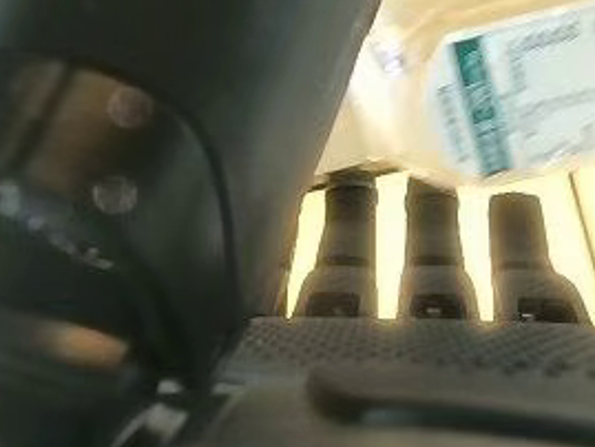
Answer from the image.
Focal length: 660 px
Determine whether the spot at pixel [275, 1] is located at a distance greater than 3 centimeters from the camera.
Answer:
Yes.
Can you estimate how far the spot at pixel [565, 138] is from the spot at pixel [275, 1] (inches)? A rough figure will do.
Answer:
My estimate is 4 inches.
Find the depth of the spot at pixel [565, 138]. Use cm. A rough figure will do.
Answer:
It's 13 centimeters away.
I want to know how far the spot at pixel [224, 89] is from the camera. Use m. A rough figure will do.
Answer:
That's 0.06 meters.
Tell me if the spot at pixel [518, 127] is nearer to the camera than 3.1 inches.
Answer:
No.
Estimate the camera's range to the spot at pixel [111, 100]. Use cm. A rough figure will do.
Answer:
I'd estimate 5 centimeters.
